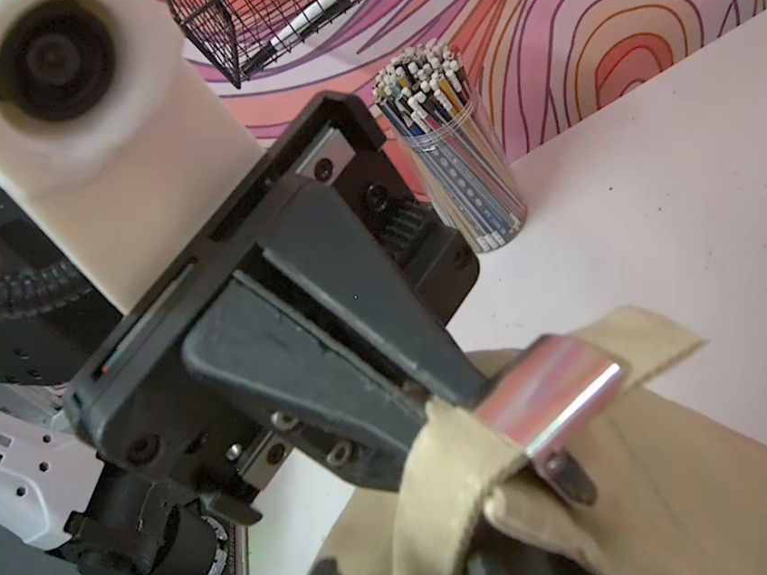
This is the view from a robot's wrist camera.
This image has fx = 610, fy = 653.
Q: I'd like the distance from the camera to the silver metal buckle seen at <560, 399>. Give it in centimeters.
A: 9.9 centimeters
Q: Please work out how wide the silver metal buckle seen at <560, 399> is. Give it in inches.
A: 0.8 inches
